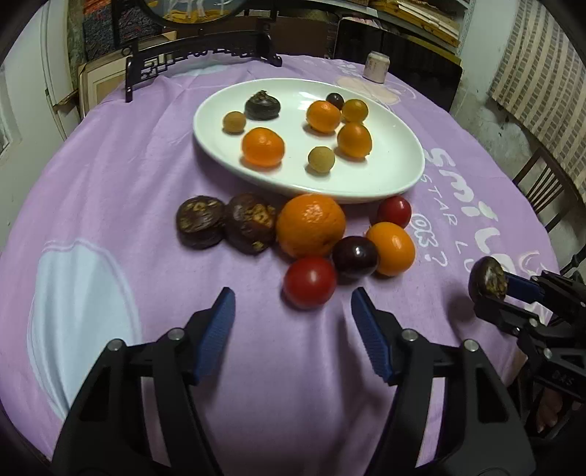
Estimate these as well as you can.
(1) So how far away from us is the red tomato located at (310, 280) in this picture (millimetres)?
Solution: 120 millimetres
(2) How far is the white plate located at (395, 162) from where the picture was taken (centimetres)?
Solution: 22.8 centimetres
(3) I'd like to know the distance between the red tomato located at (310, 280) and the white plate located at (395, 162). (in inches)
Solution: 7.3 inches
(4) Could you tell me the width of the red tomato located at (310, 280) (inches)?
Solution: 1.2 inches
